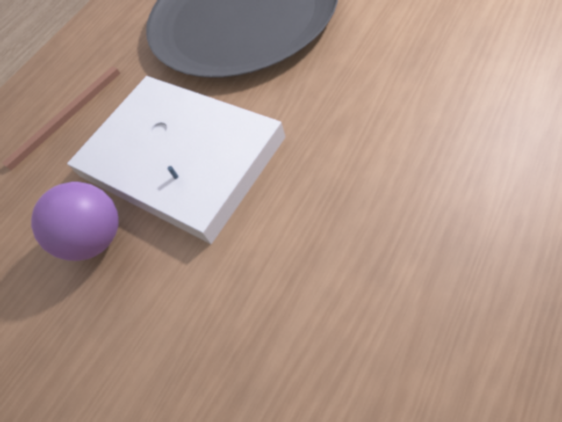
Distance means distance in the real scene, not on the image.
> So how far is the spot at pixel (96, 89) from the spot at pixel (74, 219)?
0.221 m
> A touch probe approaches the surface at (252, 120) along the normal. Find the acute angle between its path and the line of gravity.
0 degrees
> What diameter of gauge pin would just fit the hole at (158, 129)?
0.017 m
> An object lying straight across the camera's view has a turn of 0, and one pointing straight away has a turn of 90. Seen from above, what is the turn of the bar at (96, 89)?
51 degrees
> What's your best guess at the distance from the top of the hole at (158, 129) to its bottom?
0.003 m
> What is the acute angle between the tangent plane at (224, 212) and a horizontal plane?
90 degrees
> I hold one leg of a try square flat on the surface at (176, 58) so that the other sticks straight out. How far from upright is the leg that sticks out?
18 degrees
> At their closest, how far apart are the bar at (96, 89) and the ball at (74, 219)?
0.123 m
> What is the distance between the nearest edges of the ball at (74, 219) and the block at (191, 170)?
0.012 m
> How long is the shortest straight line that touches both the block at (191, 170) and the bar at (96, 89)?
0.062 m
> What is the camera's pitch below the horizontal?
58 degrees
